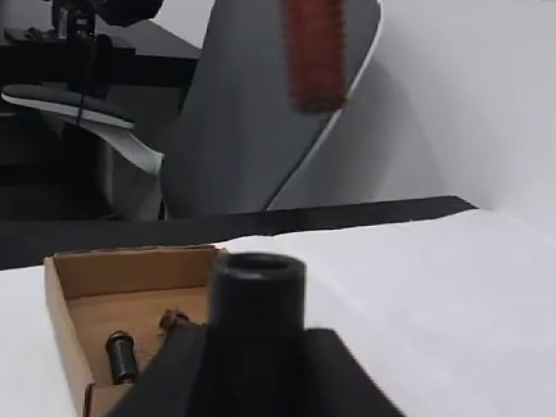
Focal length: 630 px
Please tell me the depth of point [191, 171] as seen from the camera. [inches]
45.5 inches

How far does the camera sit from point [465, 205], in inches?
36.5 inches

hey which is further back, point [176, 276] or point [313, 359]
point [176, 276]

